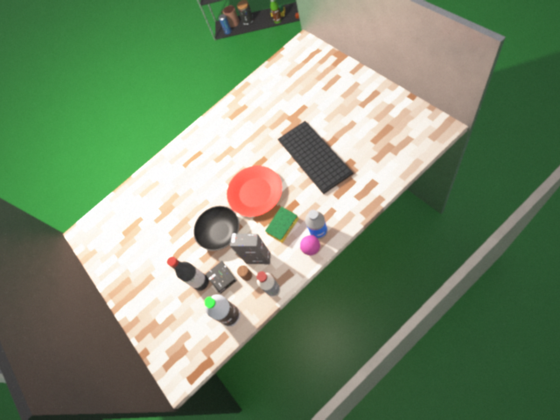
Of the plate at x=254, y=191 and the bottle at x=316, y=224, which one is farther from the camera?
The plate

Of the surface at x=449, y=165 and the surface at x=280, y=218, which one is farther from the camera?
The surface at x=449, y=165

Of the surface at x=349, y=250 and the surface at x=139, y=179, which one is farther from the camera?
The surface at x=349, y=250

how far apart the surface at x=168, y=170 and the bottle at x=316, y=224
Approx. 0.69 m

